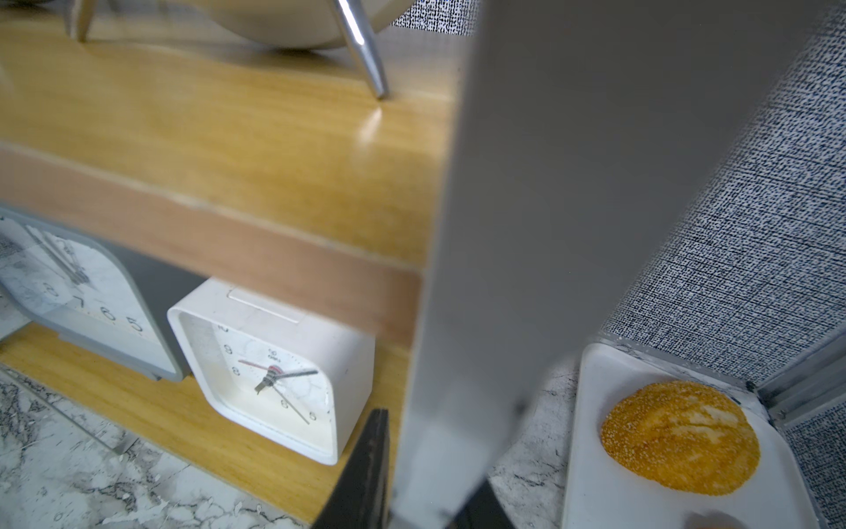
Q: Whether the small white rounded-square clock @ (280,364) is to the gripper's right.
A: no
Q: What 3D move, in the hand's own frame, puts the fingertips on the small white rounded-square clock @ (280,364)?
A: 6.5 cm left / 2.1 cm down / 4.4 cm forward
